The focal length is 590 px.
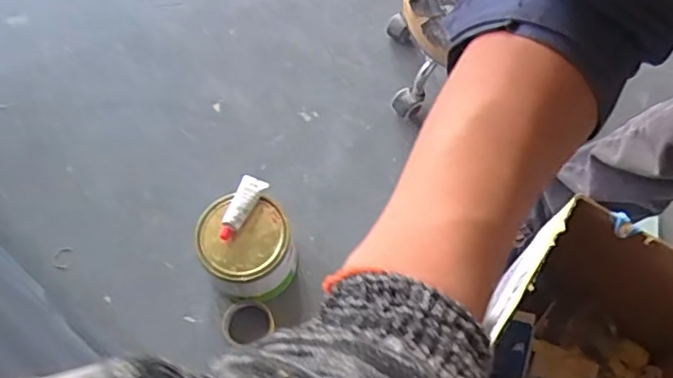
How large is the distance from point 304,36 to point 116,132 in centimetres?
47.2

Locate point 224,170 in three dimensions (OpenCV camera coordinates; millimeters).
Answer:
(-229, -37, 1212)

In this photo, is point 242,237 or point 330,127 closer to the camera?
point 242,237

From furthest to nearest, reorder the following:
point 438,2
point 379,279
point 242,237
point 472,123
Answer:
1. point 438,2
2. point 242,237
3. point 472,123
4. point 379,279

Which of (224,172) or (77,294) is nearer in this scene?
(77,294)

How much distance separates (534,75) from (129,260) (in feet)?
3.307

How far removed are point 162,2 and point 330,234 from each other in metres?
0.733

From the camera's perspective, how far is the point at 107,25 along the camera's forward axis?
140.3cm

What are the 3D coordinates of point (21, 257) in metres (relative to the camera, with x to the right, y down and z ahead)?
(-0.583, 0.127, 1.100)

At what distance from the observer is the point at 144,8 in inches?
55.57

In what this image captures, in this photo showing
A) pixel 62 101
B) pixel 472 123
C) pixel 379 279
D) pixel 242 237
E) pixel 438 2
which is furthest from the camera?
pixel 62 101

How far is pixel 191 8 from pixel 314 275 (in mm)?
736

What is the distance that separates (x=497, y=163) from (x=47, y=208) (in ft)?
3.699

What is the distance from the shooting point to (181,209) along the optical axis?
3.904 ft

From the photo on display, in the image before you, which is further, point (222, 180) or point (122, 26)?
point (122, 26)

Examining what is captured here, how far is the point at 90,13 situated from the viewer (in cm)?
143.5

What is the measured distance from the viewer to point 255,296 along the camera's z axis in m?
1.059

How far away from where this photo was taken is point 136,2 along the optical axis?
4.660ft

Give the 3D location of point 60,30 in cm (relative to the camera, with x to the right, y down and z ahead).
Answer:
(-65.2, -37.6, 140.6)

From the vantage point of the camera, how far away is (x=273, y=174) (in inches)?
46.39

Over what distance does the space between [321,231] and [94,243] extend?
1.444 ft

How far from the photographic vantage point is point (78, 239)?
115.1cm

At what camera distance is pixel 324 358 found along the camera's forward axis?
0.562 feet
